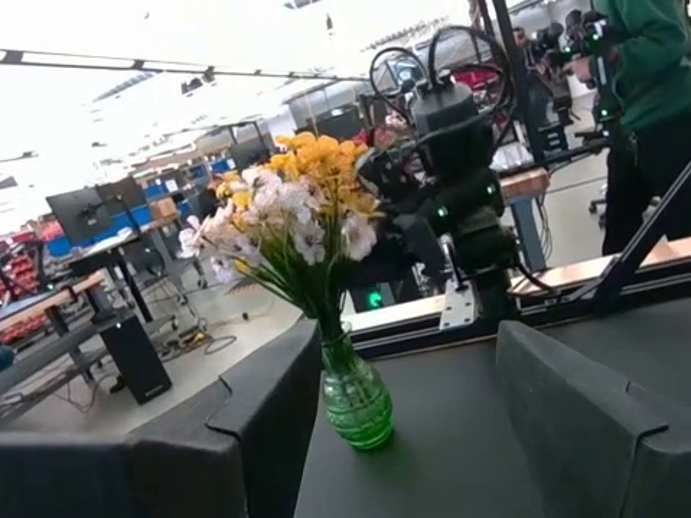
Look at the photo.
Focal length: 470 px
What is the distance between the camera and the person @ column 651, row 87?
Options: 1.42 m | 2.92 m | 0.34 m | 0.69 m
=> 1.42 m
Would you say the spot at pixel column 170, row 69 sits under 10 m away from the camera?
Options: Yes | No
=> Yes
The spot at pixel column 129, row 296 is it farther from camera than the spot at pixel column 481, row 352?
Options: Yes | No
=> Yes
the camera and the spot at pixel column 181, row 155 more than 2.5 m apart?
Options: Yes | No
=> Yes
Which is further off, the spot at pixel column 186, row 377 or the spot at pixel column 42, row 26?
Options: the spot at pixel column 186, row 377 | the spot at pixel column 42, row 26
=> the spot at pixel column 42, row 26
Say the depth of the spot at pixel column 49, row 142.
Options: 2.95 m | 4.97 m
=> 4.97 m
